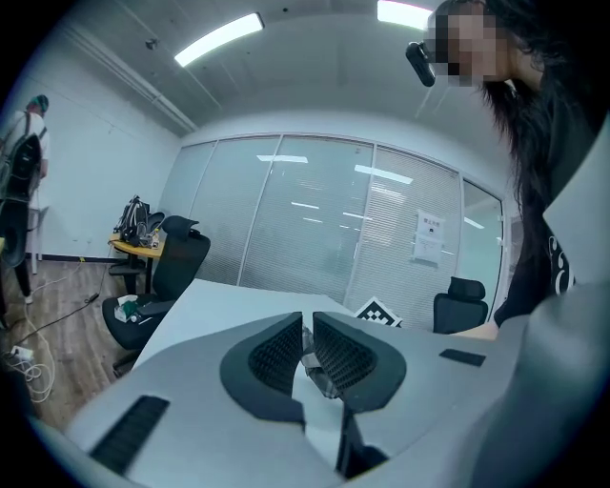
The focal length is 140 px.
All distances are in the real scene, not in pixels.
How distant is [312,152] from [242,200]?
92.0 cm

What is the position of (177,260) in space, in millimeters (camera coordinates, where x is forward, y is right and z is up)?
(793, -873, -115)

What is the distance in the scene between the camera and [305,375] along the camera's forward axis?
31.8 cm

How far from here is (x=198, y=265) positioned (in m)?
0.790

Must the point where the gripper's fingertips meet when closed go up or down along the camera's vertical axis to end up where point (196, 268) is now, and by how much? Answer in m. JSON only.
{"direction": "down", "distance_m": 0.102}

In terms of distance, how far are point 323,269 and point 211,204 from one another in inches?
60.41

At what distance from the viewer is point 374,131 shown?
1.306 metres

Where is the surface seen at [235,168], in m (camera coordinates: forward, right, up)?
(1.553, -0.855, 0.932)

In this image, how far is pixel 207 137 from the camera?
5.688 ft

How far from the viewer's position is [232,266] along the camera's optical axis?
4.677ft

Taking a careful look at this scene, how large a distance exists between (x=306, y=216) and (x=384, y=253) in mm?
791

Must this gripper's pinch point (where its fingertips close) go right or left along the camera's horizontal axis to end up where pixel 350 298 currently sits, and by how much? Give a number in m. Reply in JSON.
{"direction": "right", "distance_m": 0.391}

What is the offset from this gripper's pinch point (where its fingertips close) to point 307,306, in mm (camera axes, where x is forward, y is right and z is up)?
(736, 4, -333)

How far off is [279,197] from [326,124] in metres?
1.072

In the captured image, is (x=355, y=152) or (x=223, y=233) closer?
(x=355, y=152)

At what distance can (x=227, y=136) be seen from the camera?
1.635 m

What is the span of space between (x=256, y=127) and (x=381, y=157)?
5.314ft

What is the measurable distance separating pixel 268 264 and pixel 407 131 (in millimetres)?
2215

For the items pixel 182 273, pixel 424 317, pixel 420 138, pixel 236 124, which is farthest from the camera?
pixel 236 124

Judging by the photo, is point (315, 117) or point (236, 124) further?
point (236, 124)

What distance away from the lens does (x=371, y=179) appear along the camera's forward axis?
1.271 metres

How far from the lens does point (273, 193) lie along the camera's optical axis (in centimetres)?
142.7

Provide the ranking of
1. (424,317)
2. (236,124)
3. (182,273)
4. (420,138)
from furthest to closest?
1. (236,124)
2. (420,138)
3. (424,317)
4. (182,273)

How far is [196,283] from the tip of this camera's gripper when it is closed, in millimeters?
856

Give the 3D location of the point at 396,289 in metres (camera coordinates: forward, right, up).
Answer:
(1.145, 0.816, -0.411)

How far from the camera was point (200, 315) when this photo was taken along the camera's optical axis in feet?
1.442
